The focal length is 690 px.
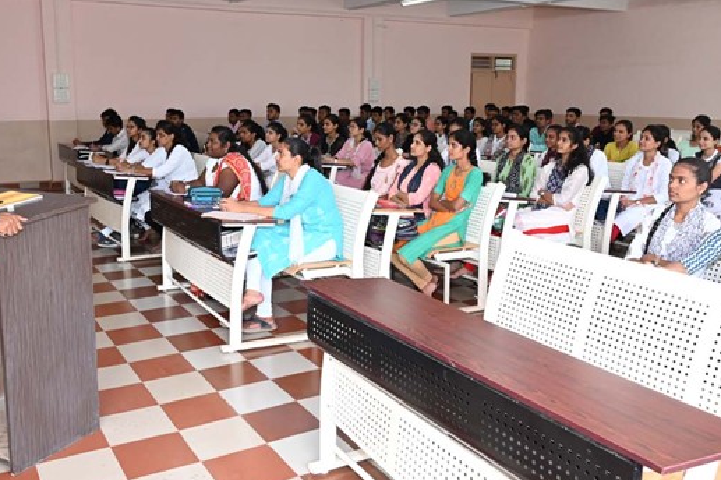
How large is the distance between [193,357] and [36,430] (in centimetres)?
117

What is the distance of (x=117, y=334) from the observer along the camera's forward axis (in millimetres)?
4052

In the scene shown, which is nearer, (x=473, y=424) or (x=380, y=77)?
(x=473, y=424)

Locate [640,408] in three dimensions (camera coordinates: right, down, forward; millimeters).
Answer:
(638, 383, 1637)

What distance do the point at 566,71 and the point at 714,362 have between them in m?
12.5

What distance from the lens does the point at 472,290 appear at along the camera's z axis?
199 inches

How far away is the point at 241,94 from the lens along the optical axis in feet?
37.4

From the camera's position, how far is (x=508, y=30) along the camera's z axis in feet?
46.0

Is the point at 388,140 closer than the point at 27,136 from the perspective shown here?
Yes

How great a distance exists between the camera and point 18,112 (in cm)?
969

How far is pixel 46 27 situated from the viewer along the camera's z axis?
31.4ft

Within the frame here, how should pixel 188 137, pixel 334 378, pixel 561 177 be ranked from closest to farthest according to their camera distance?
1. pixel 334 378
2. pixel 561 177
3. pixel 188 137

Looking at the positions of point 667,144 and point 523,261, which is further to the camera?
point 667,144

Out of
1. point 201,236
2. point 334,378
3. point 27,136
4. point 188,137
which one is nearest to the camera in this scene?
point 334,378

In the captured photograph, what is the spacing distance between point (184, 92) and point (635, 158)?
7.33 metres

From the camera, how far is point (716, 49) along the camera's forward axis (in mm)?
10987

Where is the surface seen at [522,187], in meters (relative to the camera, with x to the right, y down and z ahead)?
(1.29, -0.42, 5.61)

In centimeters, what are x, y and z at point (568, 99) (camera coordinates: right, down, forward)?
(402, -273, 1361)

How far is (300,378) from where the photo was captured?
346 centimetres

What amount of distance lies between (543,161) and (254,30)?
21.7 feet

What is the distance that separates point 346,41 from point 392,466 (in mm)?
10853

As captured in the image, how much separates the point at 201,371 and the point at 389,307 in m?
1.56

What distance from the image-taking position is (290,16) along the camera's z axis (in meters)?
11.6
